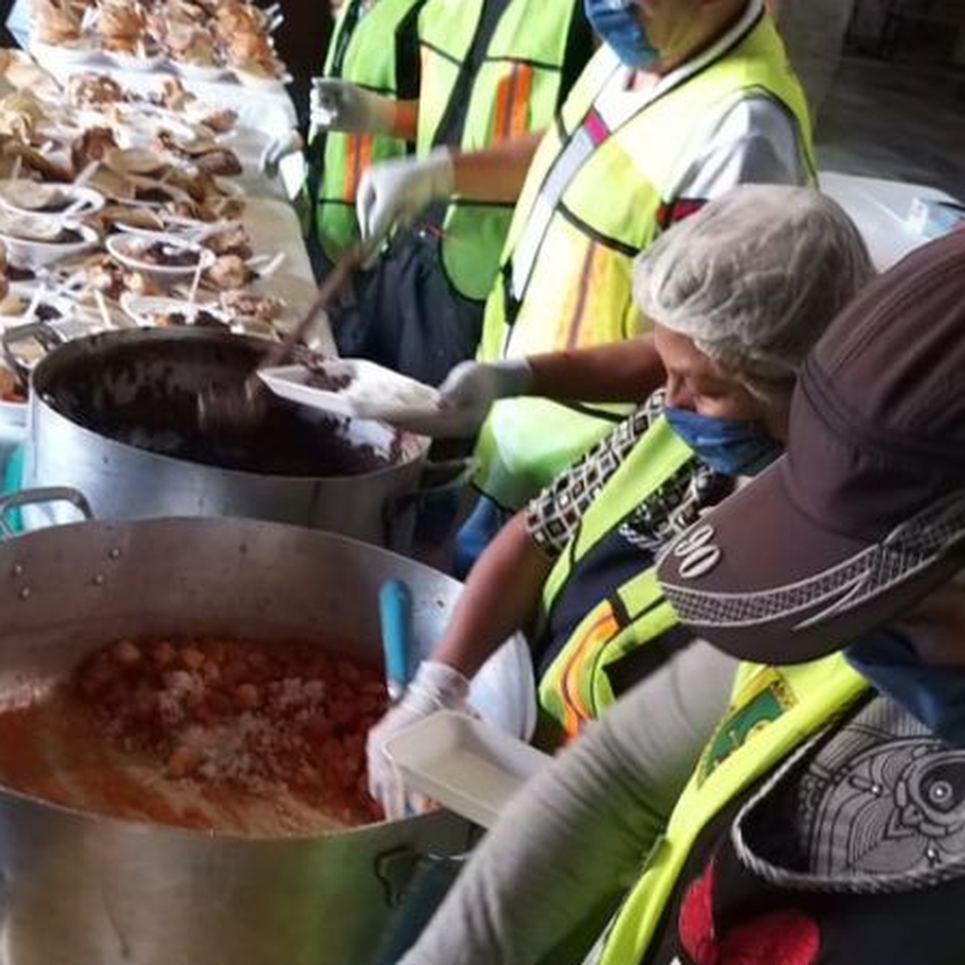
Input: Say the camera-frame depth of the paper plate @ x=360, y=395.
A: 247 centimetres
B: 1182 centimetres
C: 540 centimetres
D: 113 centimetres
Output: A
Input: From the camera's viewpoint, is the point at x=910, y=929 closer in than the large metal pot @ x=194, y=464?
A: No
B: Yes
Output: B
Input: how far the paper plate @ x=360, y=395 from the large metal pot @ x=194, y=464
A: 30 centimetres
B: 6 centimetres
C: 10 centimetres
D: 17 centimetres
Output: A
